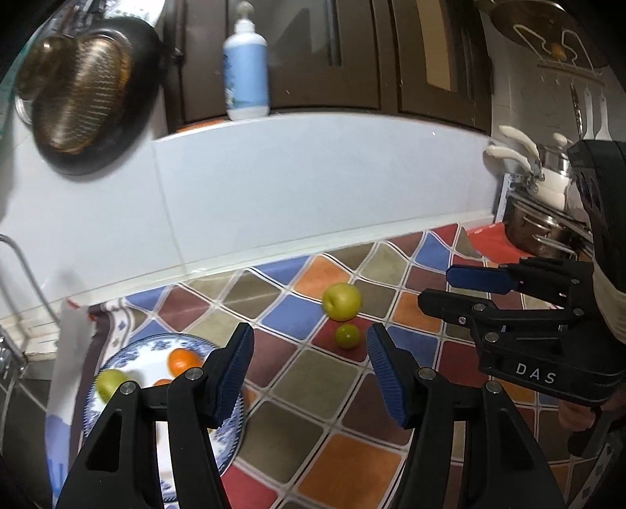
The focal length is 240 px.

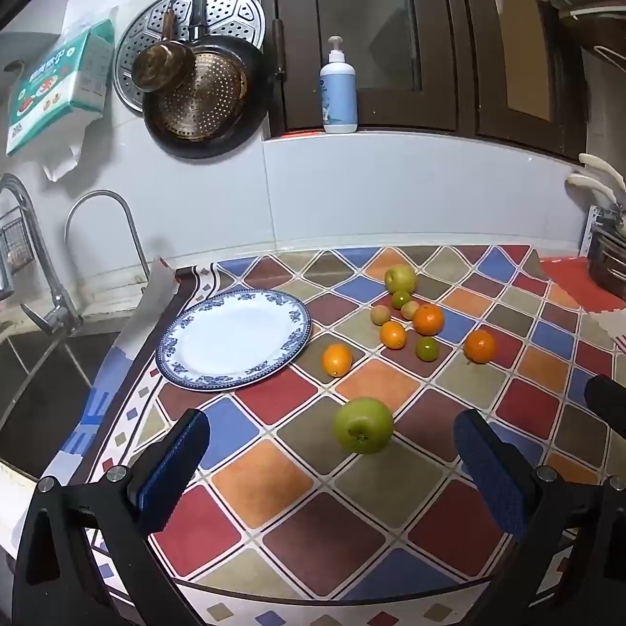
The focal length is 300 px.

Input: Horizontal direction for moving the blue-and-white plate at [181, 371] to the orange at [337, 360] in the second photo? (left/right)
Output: Right
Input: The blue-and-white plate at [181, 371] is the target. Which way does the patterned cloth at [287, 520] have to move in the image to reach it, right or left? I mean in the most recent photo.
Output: Left
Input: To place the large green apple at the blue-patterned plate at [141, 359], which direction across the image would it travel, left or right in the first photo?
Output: Left
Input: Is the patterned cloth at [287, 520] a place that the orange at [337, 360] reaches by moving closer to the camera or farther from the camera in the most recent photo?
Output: Closer
